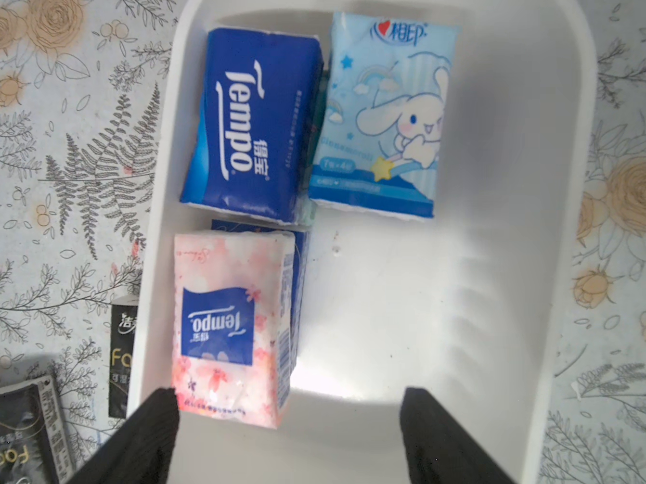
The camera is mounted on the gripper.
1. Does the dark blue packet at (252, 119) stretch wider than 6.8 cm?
nope
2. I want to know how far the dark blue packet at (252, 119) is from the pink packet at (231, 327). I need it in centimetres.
8.0 cm
